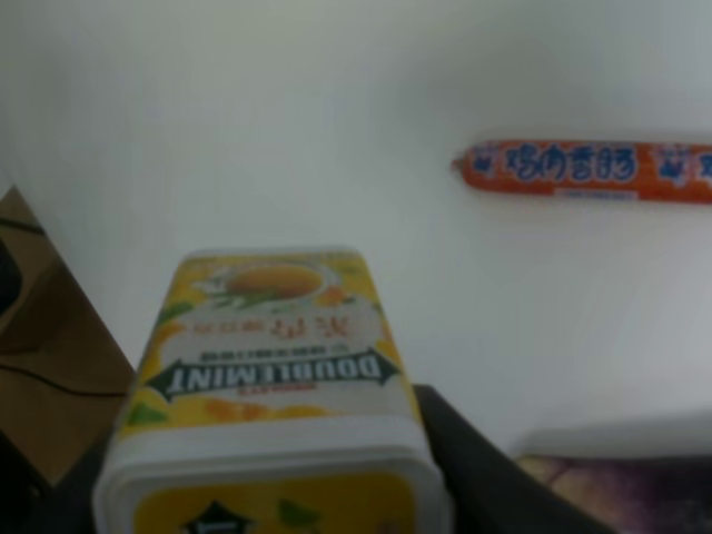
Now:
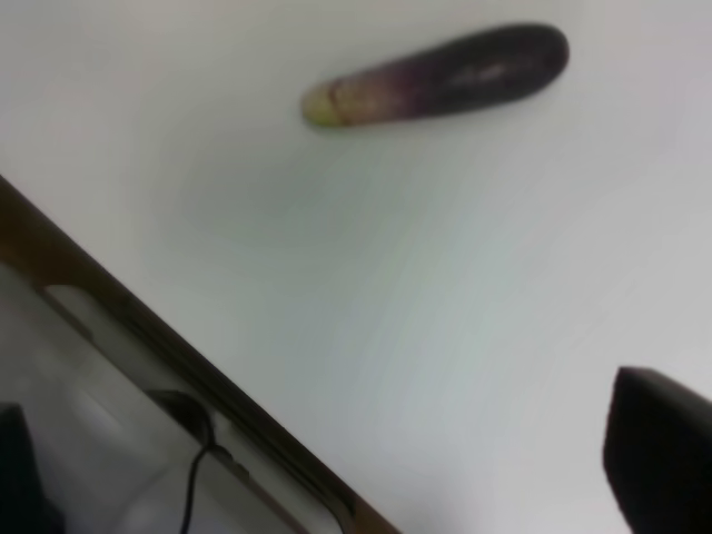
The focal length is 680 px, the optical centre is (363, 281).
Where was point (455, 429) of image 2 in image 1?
out of view
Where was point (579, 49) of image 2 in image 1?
out of view
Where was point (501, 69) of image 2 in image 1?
out of view
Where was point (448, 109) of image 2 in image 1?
out of view
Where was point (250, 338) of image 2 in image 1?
out of view
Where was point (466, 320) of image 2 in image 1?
out of view
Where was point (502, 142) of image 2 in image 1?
out of view
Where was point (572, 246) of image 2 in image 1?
out of view
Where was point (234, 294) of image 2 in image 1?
out of view
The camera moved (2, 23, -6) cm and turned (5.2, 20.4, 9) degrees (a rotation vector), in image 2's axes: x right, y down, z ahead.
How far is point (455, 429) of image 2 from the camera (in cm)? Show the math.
Same point in image 1: out of view, so can't triangulate
Depth by eye ≈ 37.2 cm
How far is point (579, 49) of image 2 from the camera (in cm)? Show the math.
Same point in image 1: out of view, so can't triangulate
Depth by eye ≈ 40.5 cm
